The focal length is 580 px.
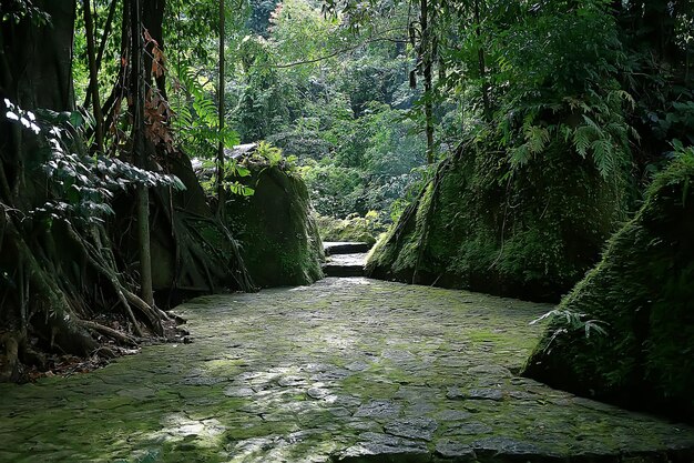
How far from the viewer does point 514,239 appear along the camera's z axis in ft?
21.2

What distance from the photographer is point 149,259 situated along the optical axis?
17.1ft

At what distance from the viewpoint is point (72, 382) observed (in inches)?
136

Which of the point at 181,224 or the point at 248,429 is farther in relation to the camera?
the point at 181,224

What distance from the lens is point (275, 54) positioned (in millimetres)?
13867

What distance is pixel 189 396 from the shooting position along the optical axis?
3.13m

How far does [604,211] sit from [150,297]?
14.8 feet

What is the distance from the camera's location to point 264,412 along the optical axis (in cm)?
284

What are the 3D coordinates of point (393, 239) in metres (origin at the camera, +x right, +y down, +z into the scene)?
(0.67, 0.11, 8.53)

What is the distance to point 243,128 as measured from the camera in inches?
672

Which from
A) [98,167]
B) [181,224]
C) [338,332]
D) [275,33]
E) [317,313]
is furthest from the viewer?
[275,33]

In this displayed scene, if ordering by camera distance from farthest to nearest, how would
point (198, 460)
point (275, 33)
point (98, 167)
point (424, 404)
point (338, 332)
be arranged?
1. point (275, 33)
2. point (338, 332)
3. point (98, 167)
4. point (424, 404)
5. point (198, 460)

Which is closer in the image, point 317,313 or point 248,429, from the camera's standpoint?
point 248,429

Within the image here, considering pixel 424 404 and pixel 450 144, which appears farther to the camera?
pixel 450 144

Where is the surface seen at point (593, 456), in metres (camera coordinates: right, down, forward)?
(0.95, 0.87, 2.25)

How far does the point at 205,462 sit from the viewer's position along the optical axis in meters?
2.26

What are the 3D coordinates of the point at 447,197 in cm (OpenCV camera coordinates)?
(132, -45, 768)

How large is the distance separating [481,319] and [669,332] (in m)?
2.54

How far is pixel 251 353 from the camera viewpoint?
4105 mm

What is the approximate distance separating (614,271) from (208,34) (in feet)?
24.9

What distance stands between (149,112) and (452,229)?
12.9 ft

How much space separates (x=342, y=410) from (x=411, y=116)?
18.8 feet

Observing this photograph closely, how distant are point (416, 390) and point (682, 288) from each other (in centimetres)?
141
